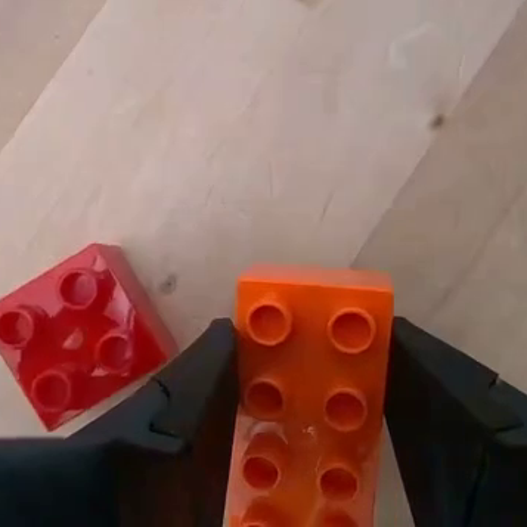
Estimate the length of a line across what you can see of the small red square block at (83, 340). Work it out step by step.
Actual size ≈ 3.1 cm
Edge pixels: (43, 273), (114, 392)
Size in pixels = √((114 - 43)² + (392 - 273)²) = 139 px
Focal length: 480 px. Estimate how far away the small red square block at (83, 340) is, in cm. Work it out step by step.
Distance = focal length · actual size / size in pixels = 480 · 3.1 / 139 = 10.7 cm
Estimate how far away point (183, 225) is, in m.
0.127
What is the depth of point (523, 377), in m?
0.130
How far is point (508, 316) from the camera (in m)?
0.130
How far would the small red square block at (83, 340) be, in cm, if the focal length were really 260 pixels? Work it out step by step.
Distance = focal length · actual size / size in pixels = 260 · 3.1 / 139 = 5.8 cm
